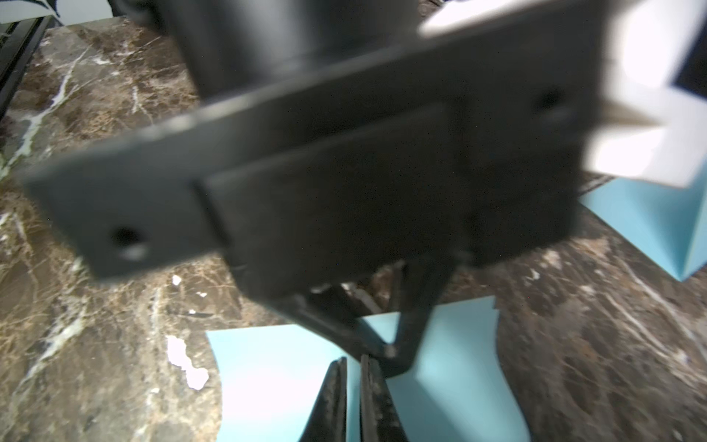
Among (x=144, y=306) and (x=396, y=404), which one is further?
(x=144, y=306)

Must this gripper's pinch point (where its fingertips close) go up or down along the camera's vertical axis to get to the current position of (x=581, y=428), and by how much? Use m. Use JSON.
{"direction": "down", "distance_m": 0.026}

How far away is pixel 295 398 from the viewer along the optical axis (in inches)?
4.22

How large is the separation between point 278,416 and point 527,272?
0.14 m

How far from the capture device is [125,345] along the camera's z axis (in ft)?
0.40

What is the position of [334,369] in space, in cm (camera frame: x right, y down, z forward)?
(-0.5, 4.5, 8.5)

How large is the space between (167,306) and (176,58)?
0.28 metres

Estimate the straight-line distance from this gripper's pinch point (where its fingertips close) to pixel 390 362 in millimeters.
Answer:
16

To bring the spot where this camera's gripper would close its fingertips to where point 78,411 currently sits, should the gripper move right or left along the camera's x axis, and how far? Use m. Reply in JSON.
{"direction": "left", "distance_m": 0.119}

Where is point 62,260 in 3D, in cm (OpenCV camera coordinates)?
(-17.1, 1.8, 14.7)

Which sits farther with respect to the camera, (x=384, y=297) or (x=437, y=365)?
(x=384, y=297)

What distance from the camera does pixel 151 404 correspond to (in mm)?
108

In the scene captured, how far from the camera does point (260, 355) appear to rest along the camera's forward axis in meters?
0.12

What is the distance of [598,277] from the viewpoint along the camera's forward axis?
13.3 centimetres

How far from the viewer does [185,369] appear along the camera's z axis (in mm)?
115

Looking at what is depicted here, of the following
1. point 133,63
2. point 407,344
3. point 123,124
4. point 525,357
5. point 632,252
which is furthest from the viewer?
point 133,63

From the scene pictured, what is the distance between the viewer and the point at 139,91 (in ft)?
0.79

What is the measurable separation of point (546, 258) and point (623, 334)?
1.71 inches

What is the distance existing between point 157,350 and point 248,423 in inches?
2.25

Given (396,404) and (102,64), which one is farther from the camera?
(102,64)

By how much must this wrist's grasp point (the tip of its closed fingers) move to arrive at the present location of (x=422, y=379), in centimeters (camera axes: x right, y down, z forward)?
(3.1, 1.0, 1.1)

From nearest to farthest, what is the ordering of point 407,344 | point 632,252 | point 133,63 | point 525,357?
1. point 407,344
2. point 525,357
3. point 632,252
4. point 133,63

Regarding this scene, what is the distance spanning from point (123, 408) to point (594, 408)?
202 mm

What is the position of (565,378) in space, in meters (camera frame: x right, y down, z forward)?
(0.096, 0.063, 0.110)

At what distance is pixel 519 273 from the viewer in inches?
5.34

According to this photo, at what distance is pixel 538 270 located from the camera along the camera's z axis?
0.448ft

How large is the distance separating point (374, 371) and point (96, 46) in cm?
44.7
